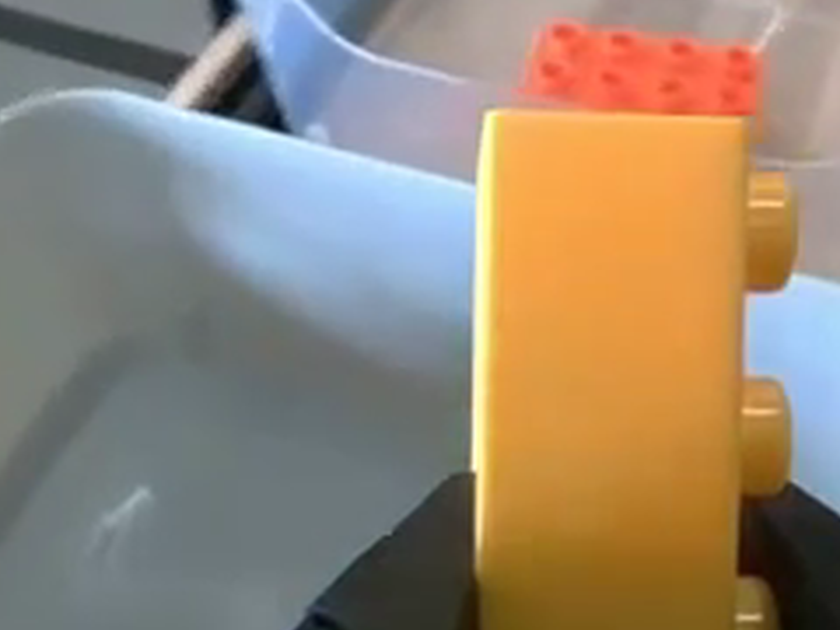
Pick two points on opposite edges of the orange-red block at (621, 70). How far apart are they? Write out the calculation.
Actual span ≈ 6.3 cm
Edges: (526, 60), (759, 86)
Span in pixels = √((759 − 526)² + (86 − 60)²) = 234 px
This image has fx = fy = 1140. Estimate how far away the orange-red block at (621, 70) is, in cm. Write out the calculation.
Depth = focal length × actual span ÷ span in pixels = 1140 × 6.3 ÷ 234 = 30.7 cm
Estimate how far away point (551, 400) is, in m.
0.085
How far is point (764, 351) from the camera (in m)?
0.207
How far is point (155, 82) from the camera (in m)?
1.611
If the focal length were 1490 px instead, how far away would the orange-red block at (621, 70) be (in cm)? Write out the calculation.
Depth = focal length × actual span ÷ span in pixels = 1490 × 6.3 ÷ 234 = 40.1 cm
